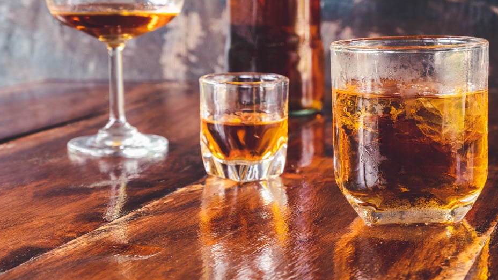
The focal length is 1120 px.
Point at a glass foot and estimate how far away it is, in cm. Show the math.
Pixel: (119, 144)
Edge pixels: (68, 144), (167, 144)
Size in pixels = 167 − 68 = 99 px
Physical size ≈ 6.5 cm
Depth = focal length × physical size / size in pixels = 1120 × 6.5 / 99 = 73.5 cm
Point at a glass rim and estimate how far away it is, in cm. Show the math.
Pixel: (409, 43)
Edge pixels: (329, 45), (488, 42)
Size in pixels = √((488 − 329)² + (45 − 42)²) = 159 px
Physical size ≈ 8.0 cm
Depth = focal length × physical size / size in pixels = 1120 × 8.0 / 159 = 56.4 cm
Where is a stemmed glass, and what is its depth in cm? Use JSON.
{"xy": [115, 28], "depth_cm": 76.8}
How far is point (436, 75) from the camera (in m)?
0.539
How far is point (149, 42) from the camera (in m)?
1.126
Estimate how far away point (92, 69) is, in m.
1.151
